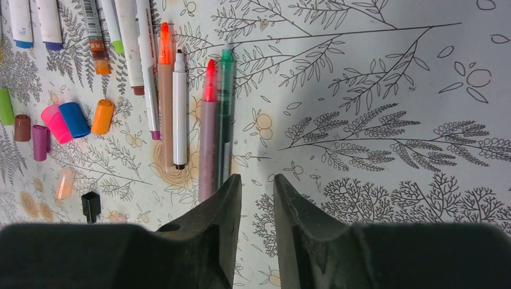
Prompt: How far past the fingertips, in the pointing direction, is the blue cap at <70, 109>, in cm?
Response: 9.3 cm

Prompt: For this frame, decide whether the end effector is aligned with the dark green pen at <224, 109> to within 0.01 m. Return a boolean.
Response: false

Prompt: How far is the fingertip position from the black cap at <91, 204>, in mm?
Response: 208 mm

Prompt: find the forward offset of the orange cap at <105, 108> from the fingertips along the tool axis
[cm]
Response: 8.1 cm

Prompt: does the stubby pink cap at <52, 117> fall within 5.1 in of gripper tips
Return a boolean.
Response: false

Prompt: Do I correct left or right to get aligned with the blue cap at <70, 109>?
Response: left

